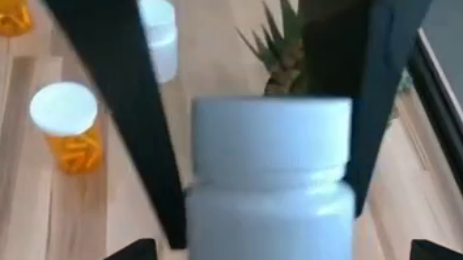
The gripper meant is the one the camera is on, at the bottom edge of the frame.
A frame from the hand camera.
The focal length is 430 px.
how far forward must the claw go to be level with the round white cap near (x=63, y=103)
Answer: roughly 20.7 cm
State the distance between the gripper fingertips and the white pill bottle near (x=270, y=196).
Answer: roughly 3.2 cm
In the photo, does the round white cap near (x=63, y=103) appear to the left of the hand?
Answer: yes
